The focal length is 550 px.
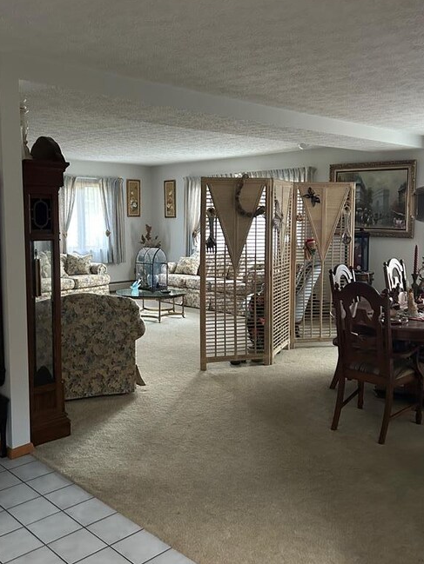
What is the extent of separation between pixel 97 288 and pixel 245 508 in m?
6.78

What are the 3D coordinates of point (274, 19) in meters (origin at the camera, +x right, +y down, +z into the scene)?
(0.30, -1.27, 2.64)

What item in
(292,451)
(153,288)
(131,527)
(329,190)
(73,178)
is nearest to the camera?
(131,527)

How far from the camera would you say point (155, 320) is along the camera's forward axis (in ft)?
26.2

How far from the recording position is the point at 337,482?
3297mm

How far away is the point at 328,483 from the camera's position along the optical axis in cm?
328

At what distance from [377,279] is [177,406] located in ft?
14.5

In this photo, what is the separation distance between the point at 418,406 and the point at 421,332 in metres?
0.61

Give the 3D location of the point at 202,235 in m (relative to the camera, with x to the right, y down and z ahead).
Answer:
(-0.10, -0.47, 5.50)

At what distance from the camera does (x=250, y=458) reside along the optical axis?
3.59 meters

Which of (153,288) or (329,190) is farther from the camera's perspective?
(153,288)

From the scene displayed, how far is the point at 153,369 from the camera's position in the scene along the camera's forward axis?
557 centimetres

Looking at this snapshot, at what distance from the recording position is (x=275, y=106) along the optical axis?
16.4 feet

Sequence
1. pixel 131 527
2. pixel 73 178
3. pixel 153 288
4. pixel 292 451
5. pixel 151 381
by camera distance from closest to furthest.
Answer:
1. pixel 131 527
2. pixel 292 451
3. pixel 151 381
4. pixel 153 288
5. pixel 73 178

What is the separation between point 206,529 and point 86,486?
81 cm

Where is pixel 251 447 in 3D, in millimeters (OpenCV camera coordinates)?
(263, 1122, 3760)

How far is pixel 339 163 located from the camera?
8.13m

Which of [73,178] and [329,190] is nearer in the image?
[329,190]

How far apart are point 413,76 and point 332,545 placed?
3.02m

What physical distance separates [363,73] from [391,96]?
0.88 m

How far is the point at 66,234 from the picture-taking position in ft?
32.3

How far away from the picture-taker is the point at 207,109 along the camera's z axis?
4414mm
